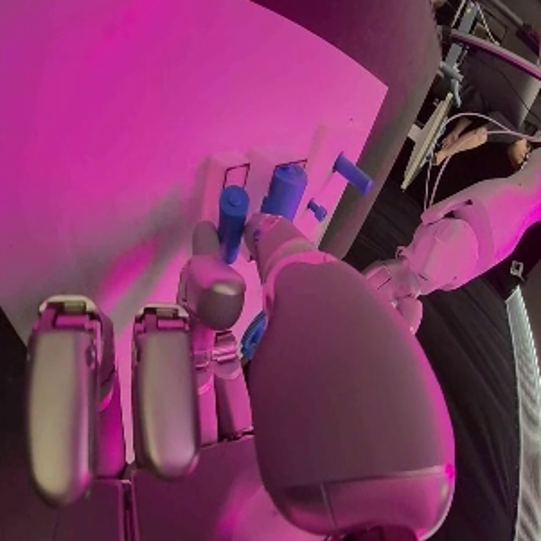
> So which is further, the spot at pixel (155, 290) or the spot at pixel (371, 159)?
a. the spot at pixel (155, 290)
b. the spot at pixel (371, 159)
b
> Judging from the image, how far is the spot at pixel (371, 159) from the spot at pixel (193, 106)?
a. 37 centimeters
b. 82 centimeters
a
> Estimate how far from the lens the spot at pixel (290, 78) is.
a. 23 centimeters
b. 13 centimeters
b
